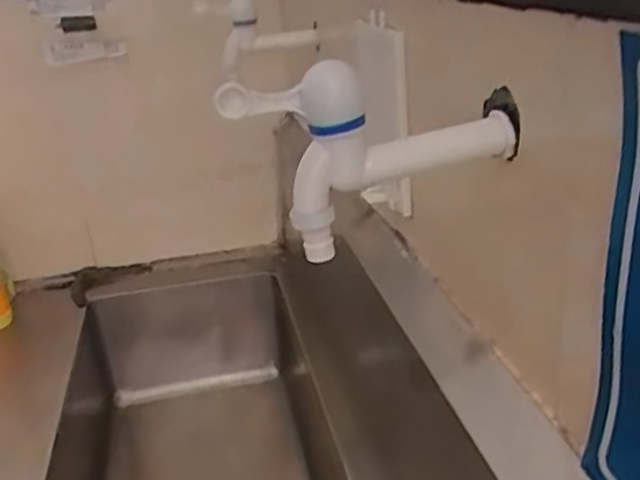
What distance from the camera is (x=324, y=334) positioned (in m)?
1.120

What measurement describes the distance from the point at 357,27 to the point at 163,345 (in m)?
0.677

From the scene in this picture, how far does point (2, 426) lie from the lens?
90.5 centimetres

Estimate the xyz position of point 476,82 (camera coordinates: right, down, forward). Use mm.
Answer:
(139, -139, 589)

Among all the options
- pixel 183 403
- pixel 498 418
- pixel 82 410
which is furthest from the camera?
pixel 183 403

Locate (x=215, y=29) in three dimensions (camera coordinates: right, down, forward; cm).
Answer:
(-20.4, -41.1, 131.5)

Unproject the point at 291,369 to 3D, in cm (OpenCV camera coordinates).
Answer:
(-4.8, 21.8, 112.6)

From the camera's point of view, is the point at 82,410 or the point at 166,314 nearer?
the point at 82,410

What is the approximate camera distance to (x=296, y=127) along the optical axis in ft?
3.484

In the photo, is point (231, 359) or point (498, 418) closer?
point (498, 418)

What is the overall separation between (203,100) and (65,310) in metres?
0.529

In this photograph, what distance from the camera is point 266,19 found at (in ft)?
3.812

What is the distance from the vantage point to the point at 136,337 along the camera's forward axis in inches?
44.84

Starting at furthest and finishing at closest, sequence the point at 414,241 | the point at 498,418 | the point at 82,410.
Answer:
1. the point at 82,410
2. the point at 414,241
3. the point at 498,418

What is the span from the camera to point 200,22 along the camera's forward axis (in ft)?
4.395

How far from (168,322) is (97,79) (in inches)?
29.20

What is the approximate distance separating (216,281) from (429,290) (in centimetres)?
68.3

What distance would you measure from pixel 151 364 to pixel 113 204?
2.066 ft

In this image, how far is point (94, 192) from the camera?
65.50 inches

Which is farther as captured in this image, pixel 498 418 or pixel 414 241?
pixel 414 241

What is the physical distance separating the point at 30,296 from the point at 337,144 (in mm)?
912

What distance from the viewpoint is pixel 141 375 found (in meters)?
1.125

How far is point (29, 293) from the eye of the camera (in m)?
1.098
